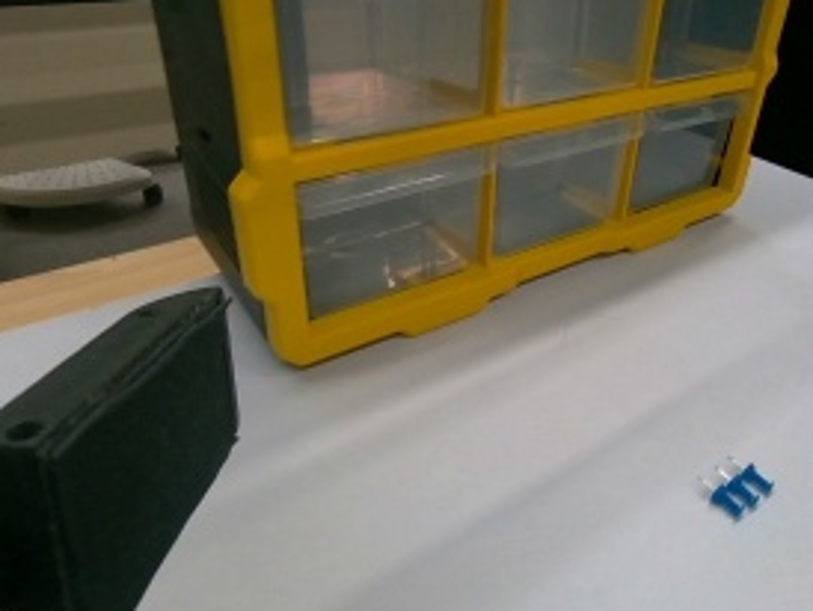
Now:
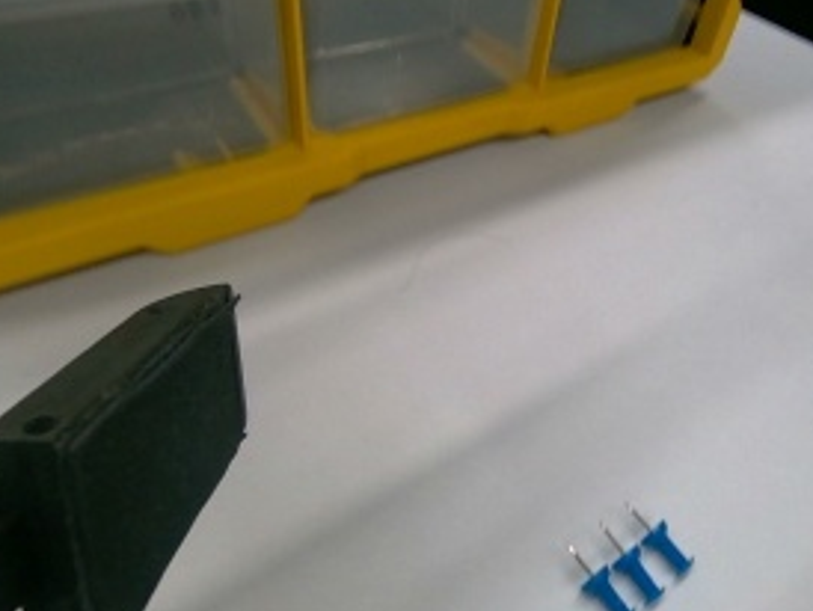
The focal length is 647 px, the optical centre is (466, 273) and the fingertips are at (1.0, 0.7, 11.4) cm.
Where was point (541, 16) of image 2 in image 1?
[621, 176]
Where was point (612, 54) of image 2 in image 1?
[666, 196]
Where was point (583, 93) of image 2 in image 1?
[650, 222]
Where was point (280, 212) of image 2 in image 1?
[473, 308]
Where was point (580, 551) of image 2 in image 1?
[706, 482]
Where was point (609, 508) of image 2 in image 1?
[718, 460]
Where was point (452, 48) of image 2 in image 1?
[556, 199]
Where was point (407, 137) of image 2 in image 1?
[545, 258]
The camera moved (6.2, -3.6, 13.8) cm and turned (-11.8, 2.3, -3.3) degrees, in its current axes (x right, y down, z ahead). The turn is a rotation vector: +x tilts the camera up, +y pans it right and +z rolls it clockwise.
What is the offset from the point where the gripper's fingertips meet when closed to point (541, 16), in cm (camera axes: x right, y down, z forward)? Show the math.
In image 1: (621, 176)
Lens distortion: small
Corrected for the turn = (621, 176) rotated by (11.8, -2.3, 3.3) degrees = (611, 44)
Disparity in x = 611 − 541 = 70 px
Pixels from centre = 611 − 466 = 145 px
Depth = (focal length × move right − pixels from centre × move ahead) / disparity = (647 × 6.2 − 145 × 13.8) / 70 = (4011.4 − 2001) / 70 = 2010.4 / 70 = 28.7 cm
Right of the camera = (x − centre x) × depth / focal length = (541 − 466) × 28.7 / 647 = 3.3 cm
Down from the camera = (y − centre y) × depth / focal length = (16 − 273) × 28.7 / 647 = -11.4 cm
Offset = (right, down, depth) − fingertips = (3.3, -11.4, 28.7) − (1.0, 0.7, 11.4) = (2.3, -12.1, 17.3) cm
Would closing now pinch that exact spot? no
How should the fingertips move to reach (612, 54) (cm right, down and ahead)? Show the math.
In image 1: (666, 196)
Lens distortion: small
Corrected for the turn = (666, 196) rotated by (11.8, -2.3, 3.3) degrees = (654, 69)
Disparity in x = 654 − 612 = 42 px
Pixels from centre = 654 − 466 = 188 px
Depth = (focal length × move right − pixels from centre × move ahead) / disparity = (647 × 6.2 − 188 × 13.8) / 42 = (4011.4 − 2594.4) / 42 = 1417 / 42 = 33.7 cm
Right of the camera = (x − centre x) × depth / focal length = (612 − 466) × 33.7 / 647 = 7.6 cm
Down from the camera = (y − centre y) × depth / focal length = (54 − 273) × 33.7 / 647 = -11.4 cm
Offset = (right, down, depth) − fingertips = (7.6, -11.4, 33.7) − (1.0, 0.7, 11.4) = (6.6, -12.1, 22.3) cm
Would closing now pinch that exact spot? no
